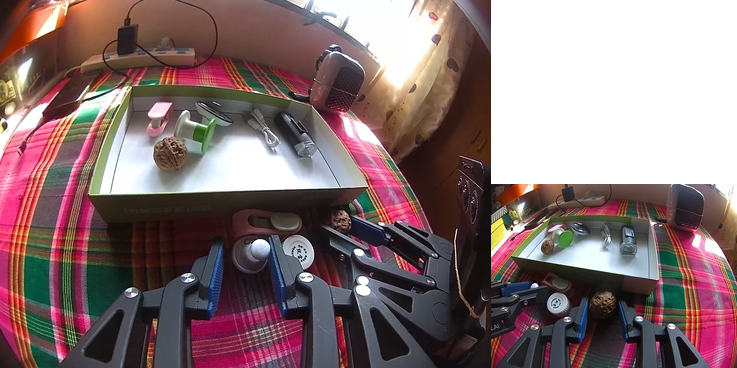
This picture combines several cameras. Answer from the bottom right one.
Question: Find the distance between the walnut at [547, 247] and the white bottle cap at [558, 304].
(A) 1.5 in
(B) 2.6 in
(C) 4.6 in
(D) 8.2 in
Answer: C

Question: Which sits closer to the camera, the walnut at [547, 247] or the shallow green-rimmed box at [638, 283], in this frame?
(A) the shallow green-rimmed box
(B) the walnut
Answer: A

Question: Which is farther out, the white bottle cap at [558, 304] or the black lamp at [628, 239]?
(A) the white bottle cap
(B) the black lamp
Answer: B

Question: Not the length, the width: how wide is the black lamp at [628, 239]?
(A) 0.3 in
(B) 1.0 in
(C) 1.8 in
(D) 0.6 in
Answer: B

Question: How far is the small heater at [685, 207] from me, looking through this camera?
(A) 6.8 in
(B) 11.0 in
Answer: A

